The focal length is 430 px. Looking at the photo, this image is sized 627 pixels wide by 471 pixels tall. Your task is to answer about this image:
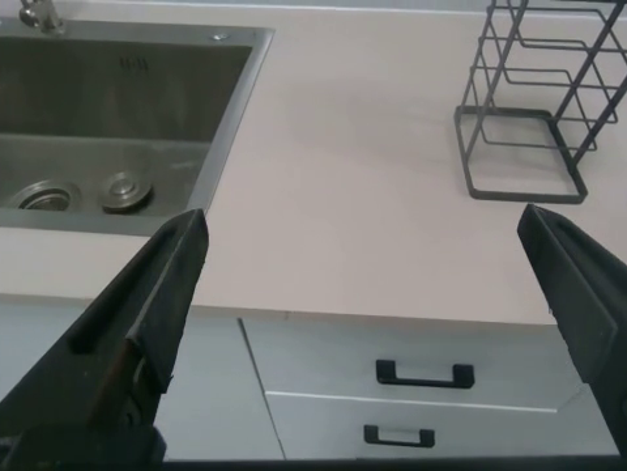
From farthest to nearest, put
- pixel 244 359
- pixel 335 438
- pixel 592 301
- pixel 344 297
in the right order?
1. pixel 335 438
2. pixel 244 359
3. pixel 344 297
4. pixel 592 301

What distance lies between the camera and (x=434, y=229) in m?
0.370

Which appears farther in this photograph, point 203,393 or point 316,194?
point 203,393

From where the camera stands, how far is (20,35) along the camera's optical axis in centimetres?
63.4

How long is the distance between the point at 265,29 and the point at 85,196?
1.220 feet

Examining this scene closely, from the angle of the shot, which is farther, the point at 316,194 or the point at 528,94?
the point at 528,94

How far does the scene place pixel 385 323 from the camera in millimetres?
317

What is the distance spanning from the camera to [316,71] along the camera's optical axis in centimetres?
55.3

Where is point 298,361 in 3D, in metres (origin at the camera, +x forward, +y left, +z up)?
(0.420, 0.015, -0.126)

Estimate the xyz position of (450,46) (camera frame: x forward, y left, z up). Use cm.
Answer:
(60.6, -19.7, 27.3)

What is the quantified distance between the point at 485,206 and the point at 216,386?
0.358 metres

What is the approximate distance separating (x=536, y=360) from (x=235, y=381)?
314 millimetres

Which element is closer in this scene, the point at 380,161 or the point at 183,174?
the point at 380,161

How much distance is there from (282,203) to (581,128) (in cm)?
36.6

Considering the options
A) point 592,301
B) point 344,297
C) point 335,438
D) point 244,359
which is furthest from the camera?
point 335,438

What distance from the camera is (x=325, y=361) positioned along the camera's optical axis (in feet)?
1.367

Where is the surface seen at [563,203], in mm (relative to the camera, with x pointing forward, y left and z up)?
(394, -240, 31)

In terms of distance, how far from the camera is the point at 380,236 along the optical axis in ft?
1.192

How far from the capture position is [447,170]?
42.2cm

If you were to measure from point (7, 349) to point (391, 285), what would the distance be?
402mm

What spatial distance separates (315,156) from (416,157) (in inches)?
4.09

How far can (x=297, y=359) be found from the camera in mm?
415

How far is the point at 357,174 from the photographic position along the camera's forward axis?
1.363ft
